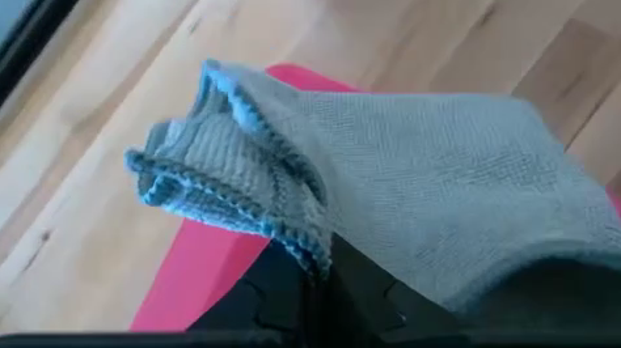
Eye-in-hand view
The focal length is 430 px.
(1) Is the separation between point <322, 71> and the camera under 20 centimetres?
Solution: no
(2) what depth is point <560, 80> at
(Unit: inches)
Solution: Point <560, 80> sits about 10.5 inches away.
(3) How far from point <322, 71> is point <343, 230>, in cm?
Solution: 19.2 centimetres
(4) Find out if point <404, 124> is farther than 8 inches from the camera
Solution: no
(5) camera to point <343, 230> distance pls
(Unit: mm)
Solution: The depth is 123 millimetres.
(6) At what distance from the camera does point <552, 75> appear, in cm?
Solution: It's 26.9 centimetres away.
